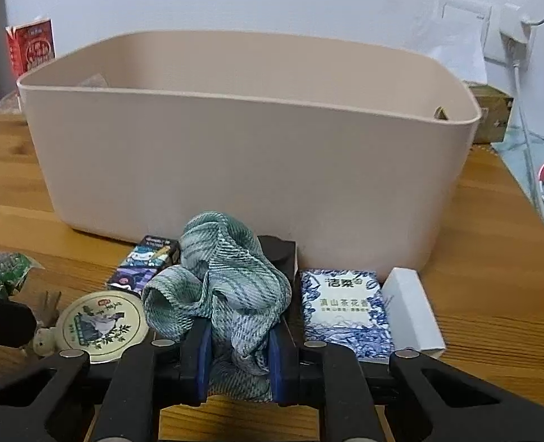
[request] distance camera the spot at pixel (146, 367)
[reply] Somewhere near 0.083 metres.
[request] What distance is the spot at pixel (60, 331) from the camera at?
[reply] Depth: 0.191 metres.
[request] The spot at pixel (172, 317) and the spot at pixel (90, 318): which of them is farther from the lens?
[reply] The spot at pixel (90, 318), it's more distant.
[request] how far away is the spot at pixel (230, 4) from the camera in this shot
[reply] Its depth is about 0.604 metres.
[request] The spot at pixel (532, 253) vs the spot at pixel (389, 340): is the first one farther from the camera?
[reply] Yes.
